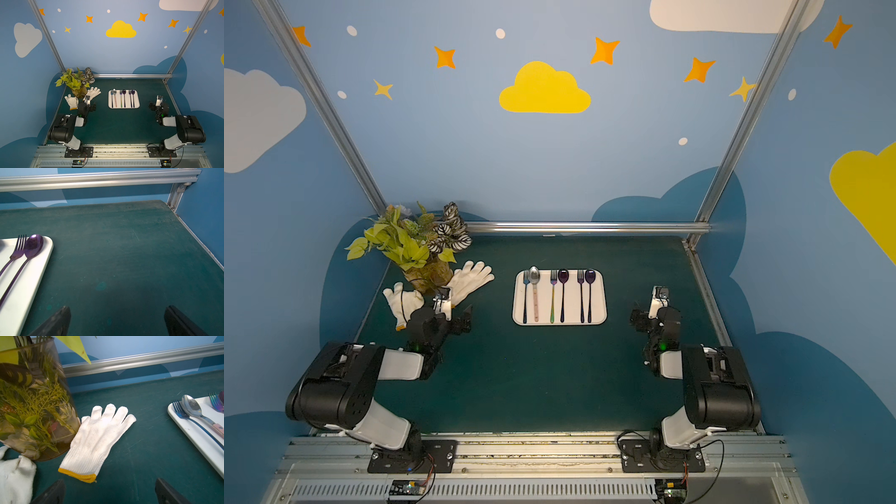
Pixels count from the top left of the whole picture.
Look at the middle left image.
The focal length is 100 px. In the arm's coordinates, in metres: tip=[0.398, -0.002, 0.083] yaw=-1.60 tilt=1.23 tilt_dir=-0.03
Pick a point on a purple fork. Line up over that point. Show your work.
Purple fork: pixel (19, 248)
Where the gripper would land: (115, 334)
Error right in the picture ≈ -0.229 m
Error up in the picture ≈ 0.157 m
Picture right, in the arm's axes = (cos(yaw), sin(yaw)) = (cos(-1.60), sin(-1.60)) = (-0.029, -1.000)
Picture up, in the arm's axes = (-sin(yaw), cos(yaw)) = (1.000, -0.029)
Move = error right · picture right + error up · picture up = -0.229 · (-0.029, -1.000) + 0.157 · (1.000, -0.029) = (0.164, 0.224) m
Target = tip + move = (0.398, -0.002) + (0.164, 0.224) = (0.562, 0.222) m
Length of the move = √(0.164² + 0.224²) = 0.278 m
Lined up already (within 0.02 m)? 0.278 ≥ 0.02, so no
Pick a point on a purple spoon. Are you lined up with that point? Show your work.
Purple spoon: pixel (33, 246)
Where the gripper would land: (115, 334)
Error right in the picture ≈ -0.194 m
Error up in the picture ≈ 0.160 m
Picture right, in the arm's axes = (cos(yaw), sin(yaw)) = (cos(-1.60), sin(-1.60)) = (-0.029, -1.000)
Picture up, in the arm's axes = (-sin(yaw), cos(yaw)) = (1.000, -0.029)
Move = error right · picture right + error up · picture up = -0.194 · (-0.029, -1.000) + 0.160 · (1.000, -0.029) = (0.166, 0.189) m
Target = tip + move = (0.398, -0.002) + (0.166, 0.189) = (0.564, 0.187) m
Length of the move = √(0.166² + 0.189²) = 0.252 m
Lined up (within 0.02 m)? 0.252 ≥ 0.02, so no
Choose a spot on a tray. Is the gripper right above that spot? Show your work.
Tray: pixel (15, 303)
Where the gripper would land: (115, 334)
Error right in the picture ≈ -0.166 m
Error up in the picture ≈ 0.039 m
Picture right, in the arm's axes = (cos(yaw), sin(yaw)) = (cos(-1.60), sin(-1.60)) = (-0.029, -1.000)
Picture up, in the arm's axes = (-sin(yaw), cos(yaw)) = (1.000, -0.029)
Move = error right · picture right + error up · picture up = -0.166 · (-0.029, -1.000) + 0.039 · (1.000, -0.029) = (0.044, 0.165) m
Target = tip + move = (0.398, -0.002) + (0.044, 0.165) = (0.442, 0.163) m
Length of the move = √(0.044² + 0.165²) = 0.171 m
Lined up (within 0.02 m)? 0.171 ≥ 0.02, so no
